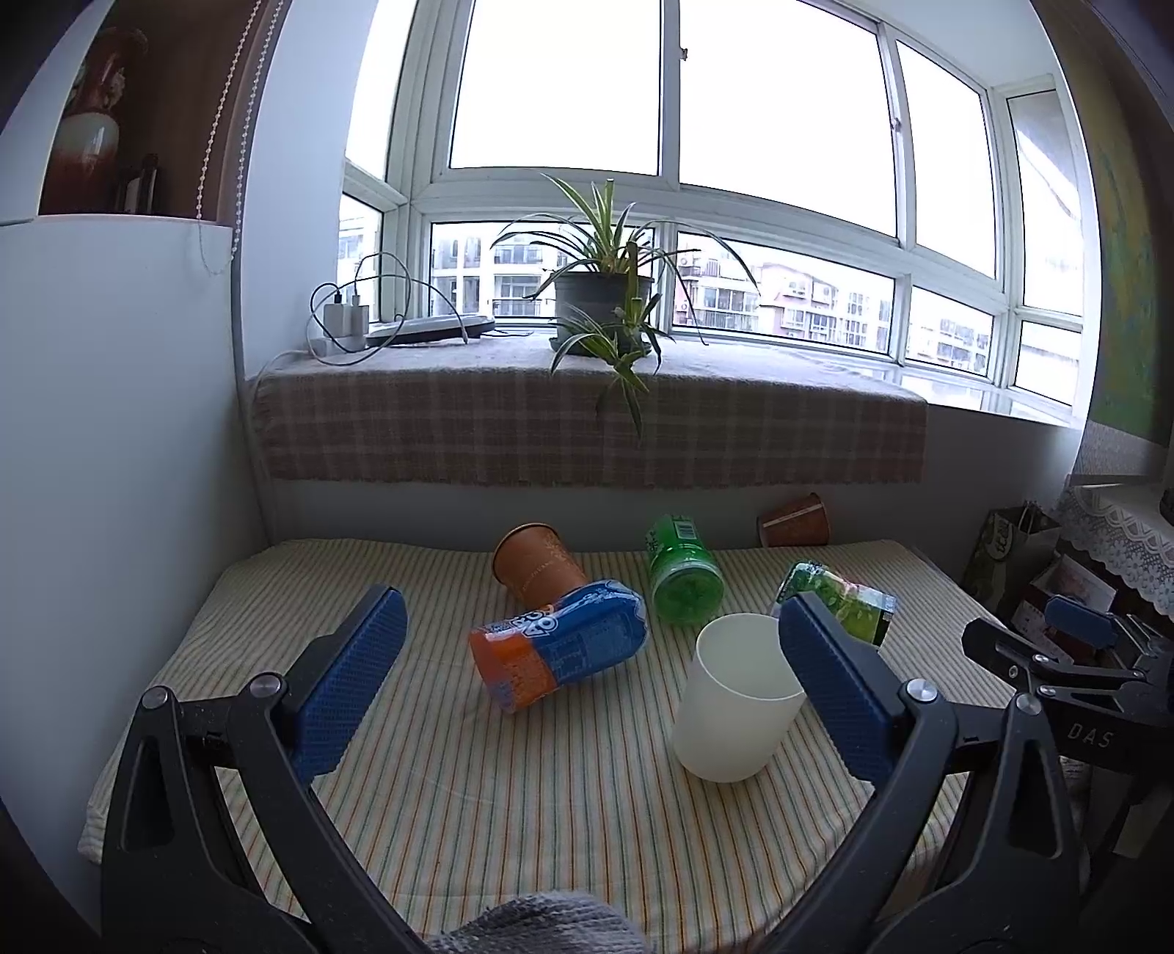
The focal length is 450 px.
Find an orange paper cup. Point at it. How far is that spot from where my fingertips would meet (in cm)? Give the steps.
Where the fingertips would meet: at (587, 585), depth: about 13.1 cm
Orange paper cup: at (536, 568), depth: about 36.8 cm
Ahead = object depth - fingertip depth = 36.8 - 13.1 = 23.7 cm
Right of the fingertips: about -4.3 cm
Down from the fingertips: about 4.9 cm
Distance = sqrt(ahead^2 + right^2 + down^2) = sqrt(23.7^2 + (-4.3)^2 + 4.9^2) = 24.6 cm
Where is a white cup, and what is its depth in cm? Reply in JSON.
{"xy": [739, 737], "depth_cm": 20.7}
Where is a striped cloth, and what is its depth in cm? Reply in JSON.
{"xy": [467, 806], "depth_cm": 20.6}
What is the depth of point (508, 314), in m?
1.190
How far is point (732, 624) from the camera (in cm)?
25.7
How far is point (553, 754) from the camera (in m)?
0.252
